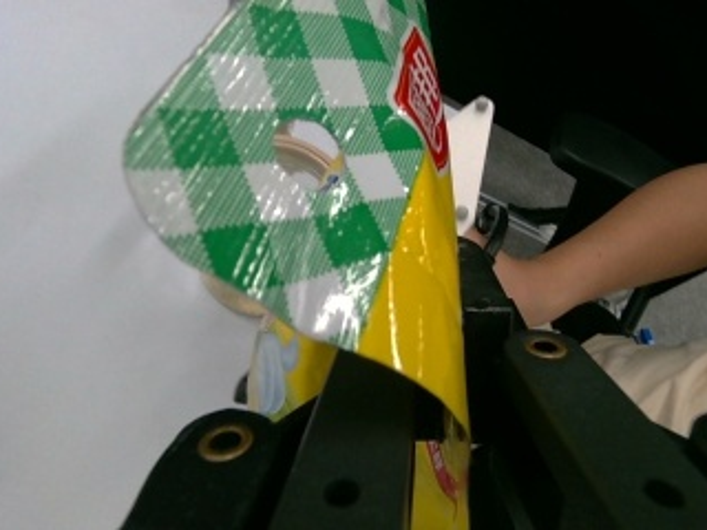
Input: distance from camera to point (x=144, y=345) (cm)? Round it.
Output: Depth: 30 centimetres.
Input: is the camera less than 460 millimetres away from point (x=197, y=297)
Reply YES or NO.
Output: YES
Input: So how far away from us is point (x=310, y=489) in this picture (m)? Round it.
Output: Maybe 0.05 metres.
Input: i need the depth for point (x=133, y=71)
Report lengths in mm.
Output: It's about 408 millimetres away.
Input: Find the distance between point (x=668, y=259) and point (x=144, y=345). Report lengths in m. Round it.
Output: That's roughly 0.38 metres.
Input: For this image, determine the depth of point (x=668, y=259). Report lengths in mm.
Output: It's roughly 357 millimetres from the lens.
